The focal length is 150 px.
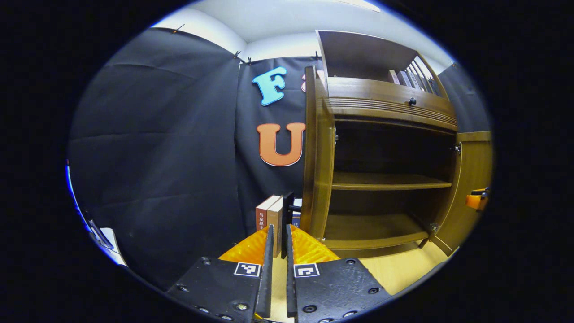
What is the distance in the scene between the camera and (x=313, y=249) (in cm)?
8.7

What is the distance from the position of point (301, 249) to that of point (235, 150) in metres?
0.856

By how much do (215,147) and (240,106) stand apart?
35.6 cm

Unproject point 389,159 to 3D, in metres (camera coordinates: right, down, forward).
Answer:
(0.495, -0.016, 0.558)

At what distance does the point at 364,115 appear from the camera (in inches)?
12.77

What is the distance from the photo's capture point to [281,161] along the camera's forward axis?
0.831 meters

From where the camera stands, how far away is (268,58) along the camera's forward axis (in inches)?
35.17

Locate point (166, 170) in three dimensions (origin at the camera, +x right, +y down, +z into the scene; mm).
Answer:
(-525, 39, 463)

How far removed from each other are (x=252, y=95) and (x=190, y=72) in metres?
0.463

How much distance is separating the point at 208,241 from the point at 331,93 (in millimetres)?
961

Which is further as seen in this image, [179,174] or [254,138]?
[254,138]

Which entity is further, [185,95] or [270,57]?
[270,57]

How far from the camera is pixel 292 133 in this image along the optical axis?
80.2 cm

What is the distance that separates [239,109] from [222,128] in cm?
19.3

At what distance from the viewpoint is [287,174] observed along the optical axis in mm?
840

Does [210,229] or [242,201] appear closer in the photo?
[210,229]

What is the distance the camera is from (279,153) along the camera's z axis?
0.831 meters

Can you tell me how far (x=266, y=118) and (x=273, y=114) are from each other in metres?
0.052

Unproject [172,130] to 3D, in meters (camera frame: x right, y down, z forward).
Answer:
(-0.516, -0.165, 0.482)

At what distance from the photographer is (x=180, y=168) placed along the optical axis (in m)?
0.529

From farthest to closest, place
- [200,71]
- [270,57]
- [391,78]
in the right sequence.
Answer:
[270,57], [200,71], [391,78]

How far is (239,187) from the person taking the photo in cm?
87.0

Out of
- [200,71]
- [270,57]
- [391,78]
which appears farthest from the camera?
[270,57]
